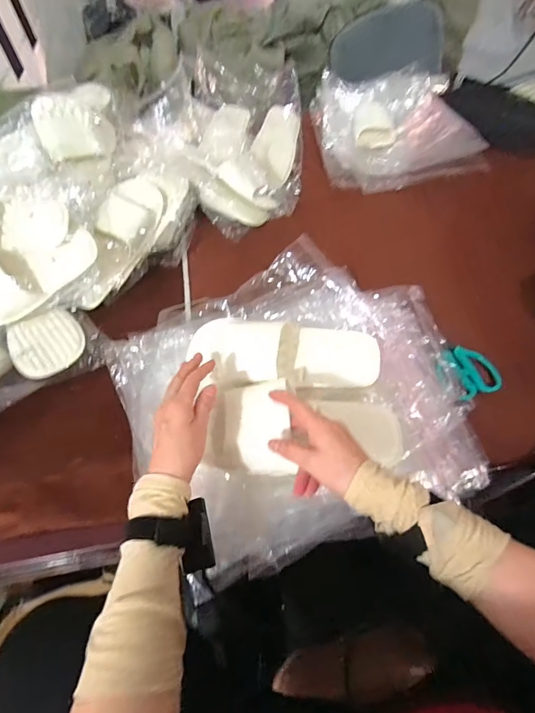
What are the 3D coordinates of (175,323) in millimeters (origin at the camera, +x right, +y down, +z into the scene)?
(-154, -56, 639)

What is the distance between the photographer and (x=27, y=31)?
137.8 cm

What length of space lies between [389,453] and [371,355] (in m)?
0.14

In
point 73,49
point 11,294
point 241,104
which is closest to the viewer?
point 11,294

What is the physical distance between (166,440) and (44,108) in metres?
0.67

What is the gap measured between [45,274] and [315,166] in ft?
1.97

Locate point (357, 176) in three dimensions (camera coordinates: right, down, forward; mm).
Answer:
(200, -400, 844)

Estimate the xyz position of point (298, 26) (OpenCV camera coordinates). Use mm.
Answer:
(154, -1623, 1864)

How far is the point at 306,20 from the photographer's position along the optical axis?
1.85 meters

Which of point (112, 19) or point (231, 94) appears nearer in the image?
point (231, 94)

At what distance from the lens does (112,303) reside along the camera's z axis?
67.6cm

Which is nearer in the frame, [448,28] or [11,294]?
[11,294]

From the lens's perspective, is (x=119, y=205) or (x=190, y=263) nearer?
(x=119, y=205)

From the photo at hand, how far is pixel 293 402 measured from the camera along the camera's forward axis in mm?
426

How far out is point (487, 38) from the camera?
0.98 metres

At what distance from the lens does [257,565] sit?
42.3cm

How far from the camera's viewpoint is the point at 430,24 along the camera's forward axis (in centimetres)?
145.9

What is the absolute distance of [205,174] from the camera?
716 mm

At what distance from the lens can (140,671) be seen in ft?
0.95

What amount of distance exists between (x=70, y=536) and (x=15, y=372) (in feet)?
0.80

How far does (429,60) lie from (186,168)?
4.613 feet

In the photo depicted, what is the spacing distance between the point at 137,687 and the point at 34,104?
2.812ft

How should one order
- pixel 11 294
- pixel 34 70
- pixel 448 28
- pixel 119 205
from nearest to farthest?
pixel 11 294 < pixel 119 205 < pixel 34 70 < pixel 448 28
